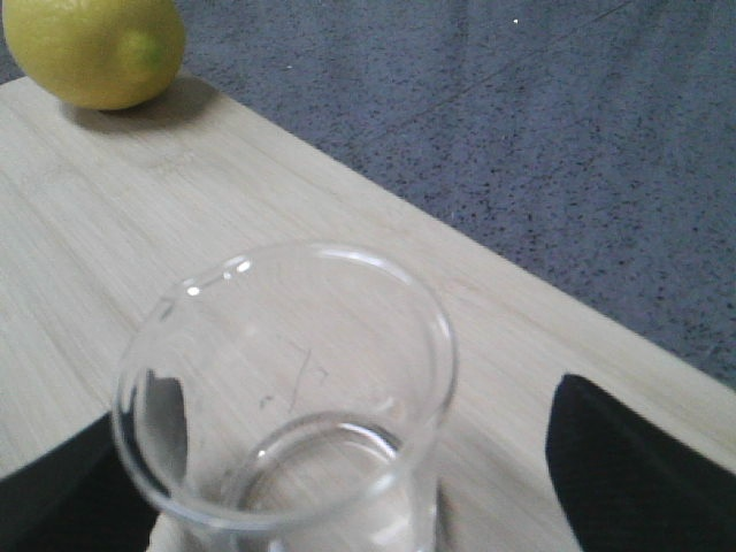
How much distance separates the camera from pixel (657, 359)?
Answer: Approx. 0.146 metres
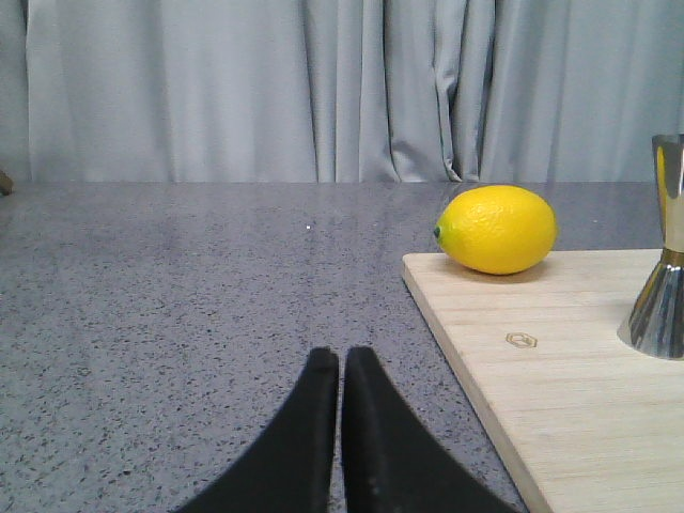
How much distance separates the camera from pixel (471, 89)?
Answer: Approx. 0.699 metres
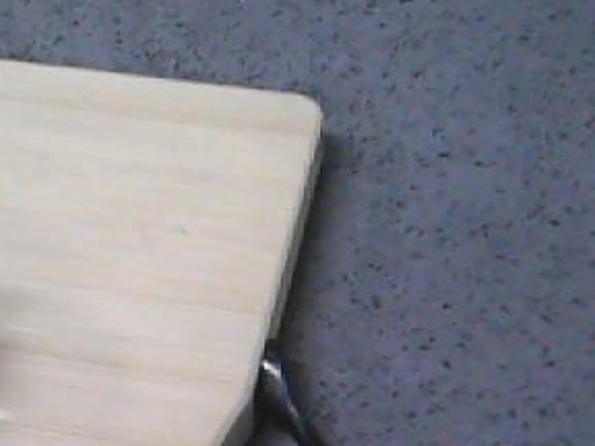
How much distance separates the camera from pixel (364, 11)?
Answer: Approx. 0.344 metres
